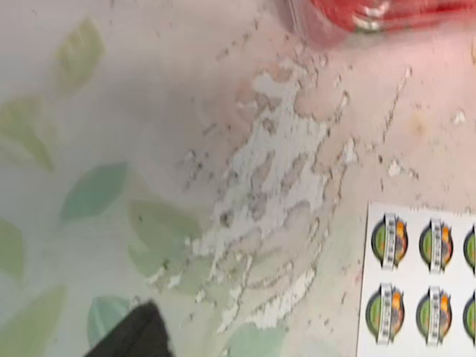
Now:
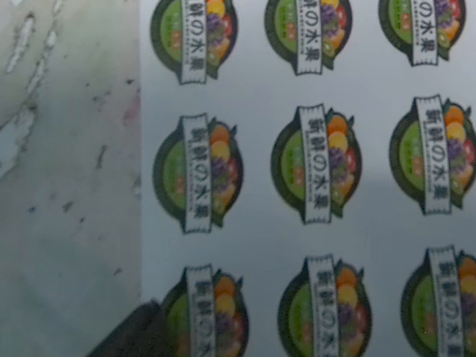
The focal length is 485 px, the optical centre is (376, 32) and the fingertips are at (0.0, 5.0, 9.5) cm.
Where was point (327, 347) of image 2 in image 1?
out of view
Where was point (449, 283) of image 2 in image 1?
out of view
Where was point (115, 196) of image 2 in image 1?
[348, 320]
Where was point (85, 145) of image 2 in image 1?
[337, 291]
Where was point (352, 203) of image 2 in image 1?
[446, 337]
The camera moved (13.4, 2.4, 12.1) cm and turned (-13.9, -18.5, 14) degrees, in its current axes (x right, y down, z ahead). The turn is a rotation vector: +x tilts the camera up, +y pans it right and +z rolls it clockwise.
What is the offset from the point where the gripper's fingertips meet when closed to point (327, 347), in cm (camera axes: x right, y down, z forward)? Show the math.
Same point in image 1: out of view, so can't triangulate
Depth by eye ≈ 9.6 cm
Right of the camera ≈ -1.0 cm
Down from the camera ≈ 5.8 cm
Offset = (right, down, depth) − fingertips = (-1.0, 5.8, 9.6) − (0.0, 5.0, 9.5) = (-1.0, 0.8, 0.1) cm
Between the fingers? yes
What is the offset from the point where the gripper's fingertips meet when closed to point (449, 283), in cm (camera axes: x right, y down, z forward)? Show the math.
Same point in image 1: out of view, so can't triangulate
Depth by eye ≈ 9.8 cm
Right of the camera ≈ 1.5 cm
Down from the camera ≈ 4.7 cm
Offset = (right, down, depth) − fingertips = (1.5, 4.7, 9.8) − (0.0, 5.0, 9.5) = (1.5, -0.3, 0.3) cm
Between the fingers? yes
